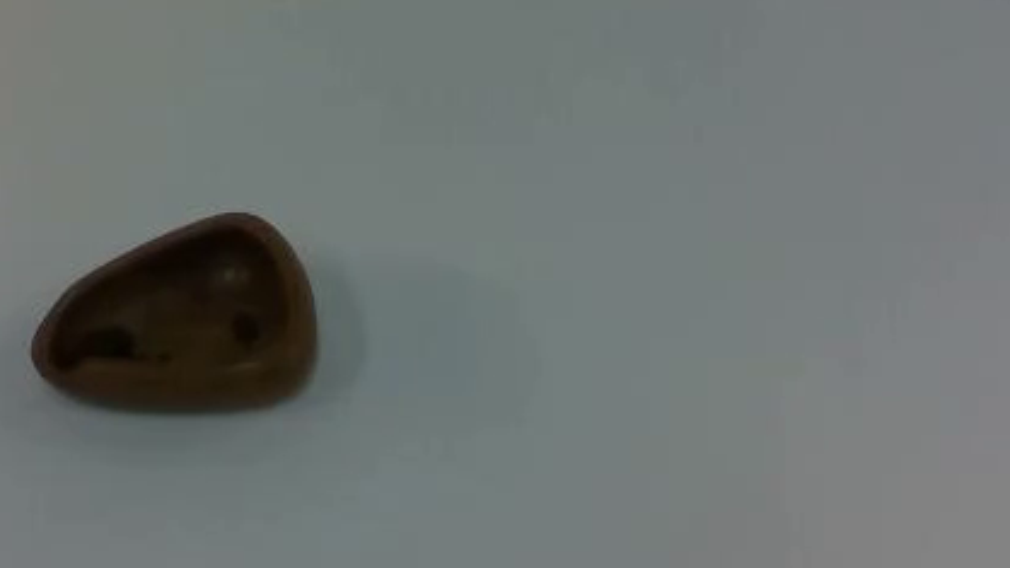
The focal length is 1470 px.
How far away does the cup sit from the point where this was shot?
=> 50.8cm
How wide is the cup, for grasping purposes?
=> 9.0cm
